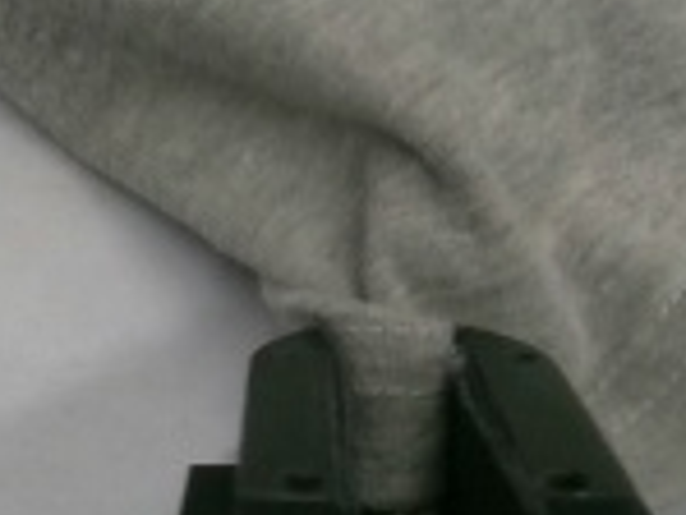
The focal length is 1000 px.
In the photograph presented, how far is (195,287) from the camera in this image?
0.342ft

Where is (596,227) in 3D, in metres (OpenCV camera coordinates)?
(0.029, -0.003, 0.119)

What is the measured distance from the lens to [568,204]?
12.0 centimetres

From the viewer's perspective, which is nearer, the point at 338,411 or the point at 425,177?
the point at 338,411

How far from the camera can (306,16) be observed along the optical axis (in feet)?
0.368

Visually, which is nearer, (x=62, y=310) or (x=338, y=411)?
(x=338, y=411)

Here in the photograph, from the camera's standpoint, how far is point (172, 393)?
11.0 cm

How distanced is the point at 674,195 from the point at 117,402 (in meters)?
0.073

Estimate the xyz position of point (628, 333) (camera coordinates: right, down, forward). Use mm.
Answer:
(32, 9, 114)

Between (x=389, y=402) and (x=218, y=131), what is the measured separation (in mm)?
36

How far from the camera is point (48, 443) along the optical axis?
0.104 metres

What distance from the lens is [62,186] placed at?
0.378 ft

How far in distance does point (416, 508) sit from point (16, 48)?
0.063 meters

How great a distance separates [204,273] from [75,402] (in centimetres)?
2.1

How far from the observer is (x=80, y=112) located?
4.18 inches

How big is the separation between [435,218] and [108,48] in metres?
0.039

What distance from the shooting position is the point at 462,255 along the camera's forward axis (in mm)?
106

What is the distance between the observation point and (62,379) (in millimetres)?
108

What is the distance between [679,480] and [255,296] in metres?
0.049

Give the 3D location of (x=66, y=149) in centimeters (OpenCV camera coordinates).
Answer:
(-3.0, -1.2, 10.8)
